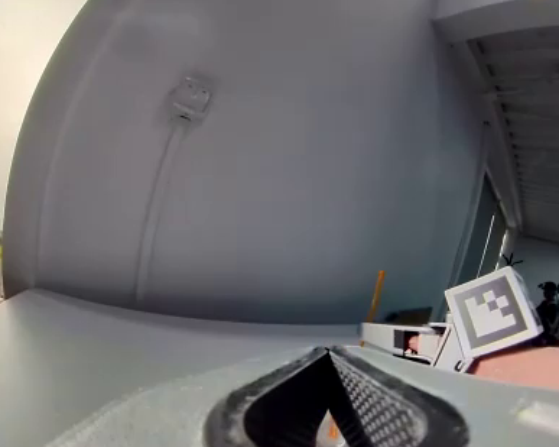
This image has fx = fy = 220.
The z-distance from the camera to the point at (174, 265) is 54.7 centimetres.
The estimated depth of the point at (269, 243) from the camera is 65.1 centimetres.
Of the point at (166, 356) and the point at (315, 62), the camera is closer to the point at (166, 356).
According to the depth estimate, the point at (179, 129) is 51.0 centimetres from the camera.
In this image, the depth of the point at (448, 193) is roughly 111.6 centimetres.
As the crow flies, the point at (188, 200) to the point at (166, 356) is 35.1 centimetres.
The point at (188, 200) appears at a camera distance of 54.4 centimetres.
